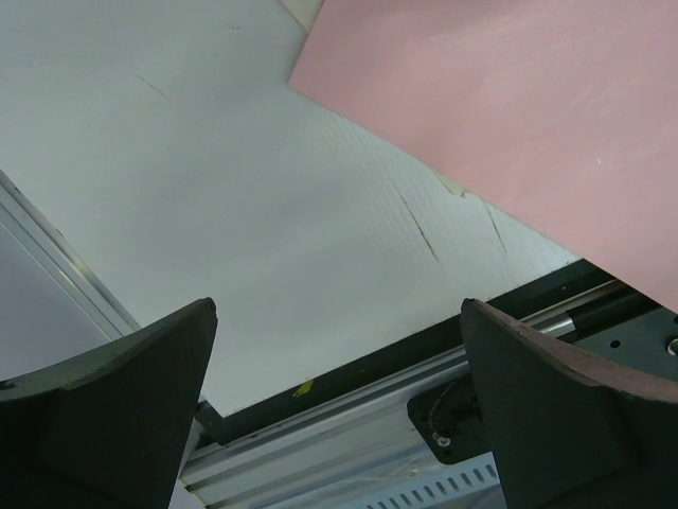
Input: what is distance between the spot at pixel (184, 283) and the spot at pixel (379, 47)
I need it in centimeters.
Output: 18.9 centimetres.
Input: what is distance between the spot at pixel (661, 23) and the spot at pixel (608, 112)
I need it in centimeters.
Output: 4.3 centimetres.
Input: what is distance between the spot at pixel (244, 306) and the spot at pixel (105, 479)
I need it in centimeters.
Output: 20.4 centimetres.
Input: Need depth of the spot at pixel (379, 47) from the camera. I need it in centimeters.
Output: 21.1 centimetres.
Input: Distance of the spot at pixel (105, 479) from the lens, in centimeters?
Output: 8.1 centimetres.
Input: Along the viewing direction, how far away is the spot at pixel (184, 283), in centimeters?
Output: 27.8 centimetres.
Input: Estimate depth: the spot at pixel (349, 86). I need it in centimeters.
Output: 22.0 centimetres.
